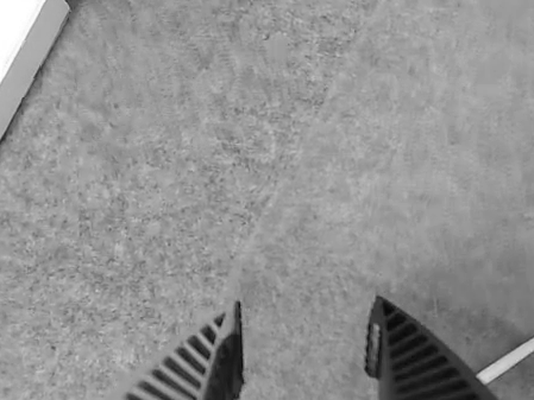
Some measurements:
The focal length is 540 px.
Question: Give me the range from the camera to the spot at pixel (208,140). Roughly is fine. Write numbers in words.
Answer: two hundred ninety-nine millimetres

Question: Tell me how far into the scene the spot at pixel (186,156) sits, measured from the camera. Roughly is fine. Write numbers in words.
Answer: two hundred ninety-seven millimetres

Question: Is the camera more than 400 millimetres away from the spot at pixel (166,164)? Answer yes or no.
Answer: no

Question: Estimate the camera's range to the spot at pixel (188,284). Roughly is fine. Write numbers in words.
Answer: two hundred seventy-five millimetres

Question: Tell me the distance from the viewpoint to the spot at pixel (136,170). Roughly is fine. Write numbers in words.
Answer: two hundred ninety-eight millimetres

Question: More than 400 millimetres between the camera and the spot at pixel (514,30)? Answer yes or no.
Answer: no

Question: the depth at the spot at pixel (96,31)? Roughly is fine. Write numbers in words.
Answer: three hundred twenty-eight millimetres

